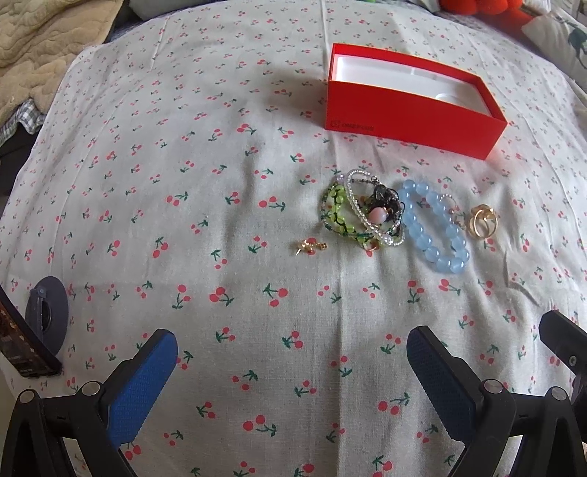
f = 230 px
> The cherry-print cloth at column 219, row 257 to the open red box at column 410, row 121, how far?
8.0 in
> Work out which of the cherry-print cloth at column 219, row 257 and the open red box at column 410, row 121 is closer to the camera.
the cherry-print cloth
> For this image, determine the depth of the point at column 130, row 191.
8.4 in
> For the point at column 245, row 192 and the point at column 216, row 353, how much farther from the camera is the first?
2.1 in
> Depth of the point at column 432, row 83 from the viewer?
9.0 in
